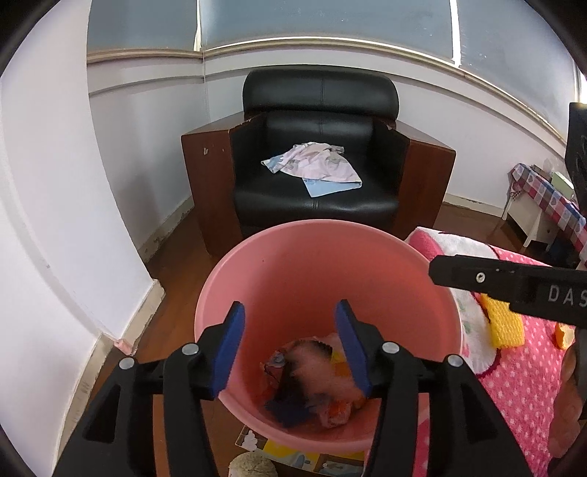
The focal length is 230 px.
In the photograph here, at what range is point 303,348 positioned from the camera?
28.3 cm

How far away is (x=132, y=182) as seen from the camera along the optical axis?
798mm

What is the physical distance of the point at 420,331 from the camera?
19.4cm

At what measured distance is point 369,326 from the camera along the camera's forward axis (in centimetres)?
9.3

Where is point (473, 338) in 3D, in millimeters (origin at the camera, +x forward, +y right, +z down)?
(161, 183, 90)

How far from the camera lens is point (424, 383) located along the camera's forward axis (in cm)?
6.4

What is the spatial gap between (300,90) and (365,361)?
1.19 meters

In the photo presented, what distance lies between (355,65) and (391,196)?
861 millimetres

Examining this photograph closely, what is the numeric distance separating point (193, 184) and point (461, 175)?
1650mm

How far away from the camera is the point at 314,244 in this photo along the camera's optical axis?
0.840 feet

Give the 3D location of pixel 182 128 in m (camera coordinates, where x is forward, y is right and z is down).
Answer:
(1.033, -0.614, -0.679)

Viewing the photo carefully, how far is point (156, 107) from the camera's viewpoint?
791 mm

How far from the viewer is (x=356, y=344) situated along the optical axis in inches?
3.35

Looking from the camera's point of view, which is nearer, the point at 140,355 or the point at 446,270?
the point at 446,270

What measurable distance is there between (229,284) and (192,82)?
1.37 m

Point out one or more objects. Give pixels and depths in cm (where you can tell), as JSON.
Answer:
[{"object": "white wall", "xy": [55, 220]}, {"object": "pink dotted blanket", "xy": [521, 371]}, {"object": "black leather armchair", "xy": [319, 161], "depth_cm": 77.2}, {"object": "checked cover", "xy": [550, 198]}, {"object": "pink bucket", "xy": [294, 264], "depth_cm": 26.0}]

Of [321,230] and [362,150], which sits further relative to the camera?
[362,150]

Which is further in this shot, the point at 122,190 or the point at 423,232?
the point at 122,190
